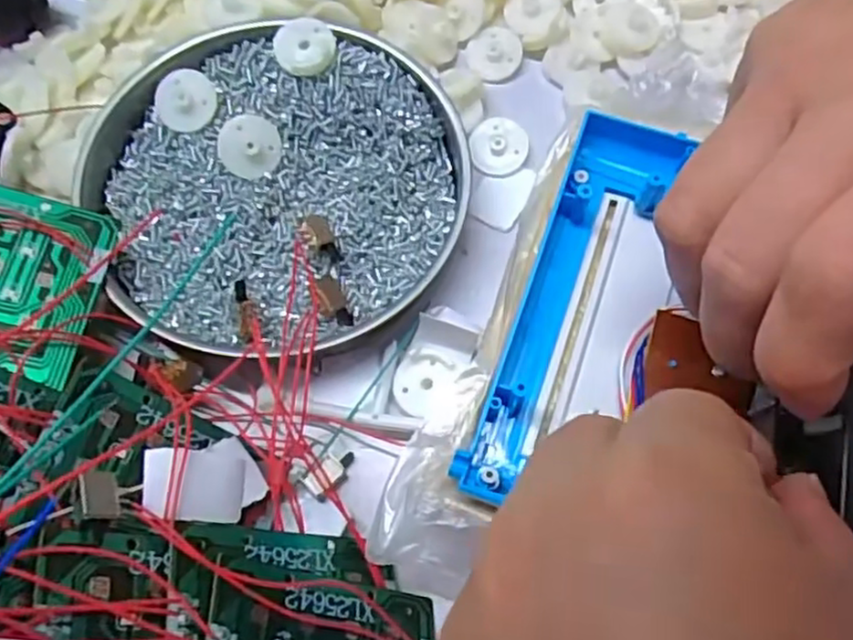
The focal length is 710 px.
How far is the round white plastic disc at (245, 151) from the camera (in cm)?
26.5
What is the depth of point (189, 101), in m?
0.268
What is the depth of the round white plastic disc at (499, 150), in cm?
27.9
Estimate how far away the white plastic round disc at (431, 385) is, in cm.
24.1
